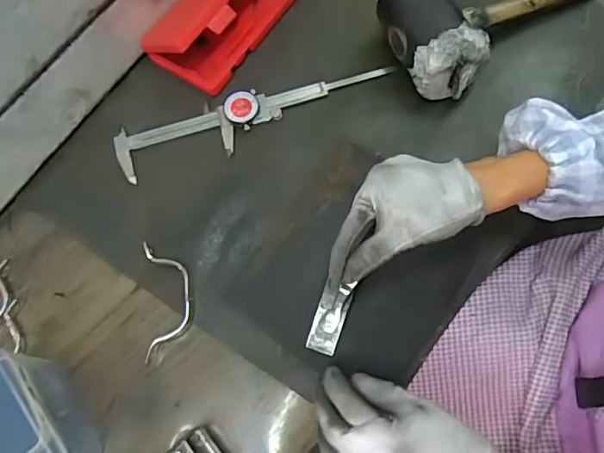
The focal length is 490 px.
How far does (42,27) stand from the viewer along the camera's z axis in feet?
1.421

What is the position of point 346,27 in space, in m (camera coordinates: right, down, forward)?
(0.050, -0.224, 0.546)

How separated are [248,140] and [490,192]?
0.259m

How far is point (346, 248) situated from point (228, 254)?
150 millimetres

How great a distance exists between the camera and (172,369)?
0.443m

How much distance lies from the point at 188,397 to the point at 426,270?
0.803 ft

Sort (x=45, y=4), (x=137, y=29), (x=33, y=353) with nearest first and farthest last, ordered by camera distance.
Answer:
(x=45, y=4) → (x=33, y=353) → (x=137, y=29)

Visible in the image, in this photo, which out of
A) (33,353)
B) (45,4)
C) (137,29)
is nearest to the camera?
(45,4)

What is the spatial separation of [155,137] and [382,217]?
28.2 cm

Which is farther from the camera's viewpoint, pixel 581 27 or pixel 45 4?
pixel 581 27

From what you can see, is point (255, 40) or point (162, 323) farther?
point (255, 40)

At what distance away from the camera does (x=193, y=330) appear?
1.483 feet

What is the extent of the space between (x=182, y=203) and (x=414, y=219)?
0.250 meters

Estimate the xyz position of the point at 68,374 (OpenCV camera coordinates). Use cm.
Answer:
(-21.6, 13.6, 44.9)

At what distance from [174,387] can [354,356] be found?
16.5 centimetres

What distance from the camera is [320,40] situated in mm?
541

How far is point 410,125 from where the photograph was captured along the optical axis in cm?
51.3

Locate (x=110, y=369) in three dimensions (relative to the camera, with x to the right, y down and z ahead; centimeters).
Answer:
(-17.7, 13.3, 44.9)

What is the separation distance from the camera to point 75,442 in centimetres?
43.2

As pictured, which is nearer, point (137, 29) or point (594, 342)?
point (594, 342)

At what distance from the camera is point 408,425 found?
35.1cm

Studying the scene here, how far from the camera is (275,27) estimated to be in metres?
0.550

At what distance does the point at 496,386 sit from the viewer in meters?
0.488
